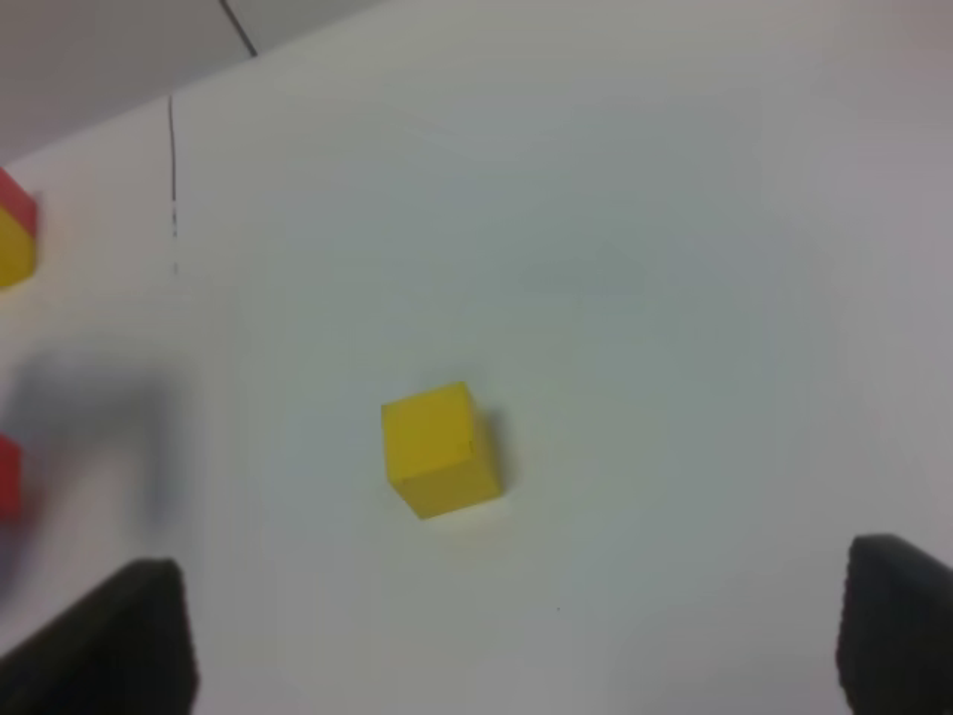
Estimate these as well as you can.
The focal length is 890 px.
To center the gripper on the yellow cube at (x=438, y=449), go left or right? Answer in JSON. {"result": "left"}
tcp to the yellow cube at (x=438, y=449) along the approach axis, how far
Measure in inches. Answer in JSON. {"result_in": 9.7}
